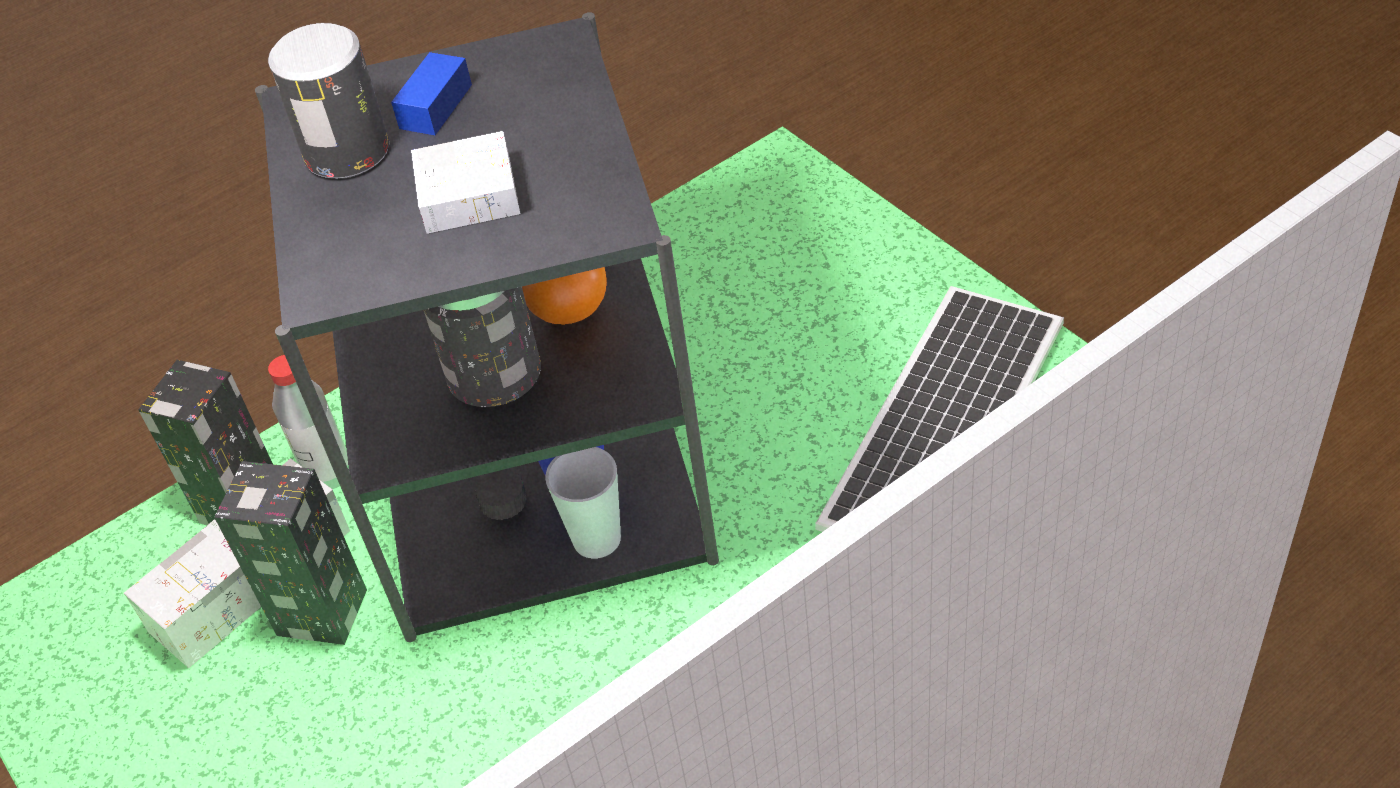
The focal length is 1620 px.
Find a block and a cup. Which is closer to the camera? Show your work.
Block: pixel (431, 93), depth ≈ 137.9 cm
Cup: pixel (592, 514), depth ≈ 152.7 cm
Comparison: 137.9 < 152.7
Answer: block
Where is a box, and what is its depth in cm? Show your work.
Position in the image: (464, 182)
Edges: (417, 192), (511, 172)
Size in pixels = √((511 - 417)² + (192 - 172)²) = 96 px
True size ≈ 7.7 cm
Depth = focal length · true size / size in pixels = 1620 · 7.7 / 96 = 129.9 cm
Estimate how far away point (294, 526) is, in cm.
143.7
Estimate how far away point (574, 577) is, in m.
1.578
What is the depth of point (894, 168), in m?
3.369
